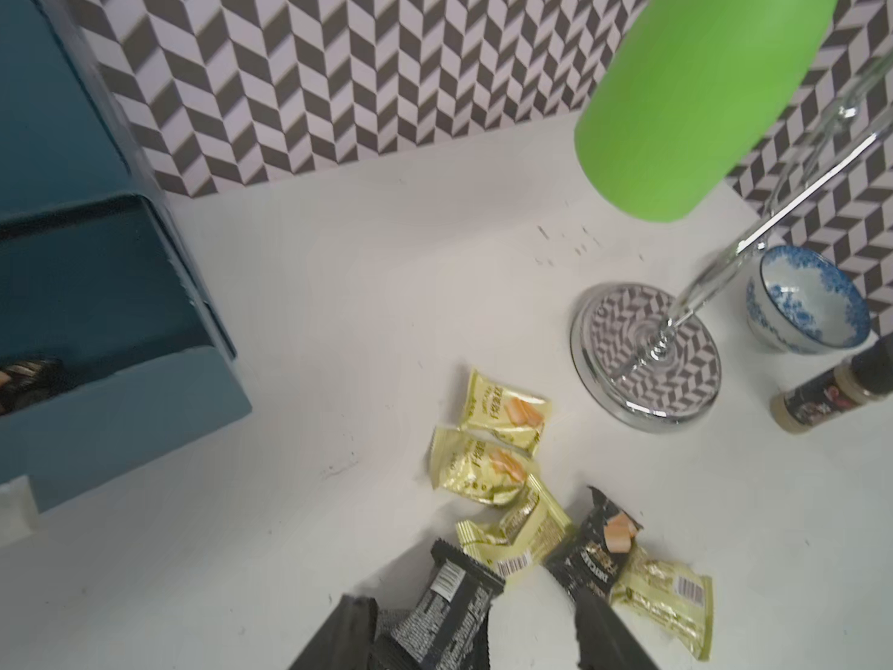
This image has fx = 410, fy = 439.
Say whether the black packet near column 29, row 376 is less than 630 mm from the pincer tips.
yes

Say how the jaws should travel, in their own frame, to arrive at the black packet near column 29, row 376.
266 mm left / 35 mm down / 169 mm forward

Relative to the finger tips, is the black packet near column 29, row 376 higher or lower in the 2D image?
higher

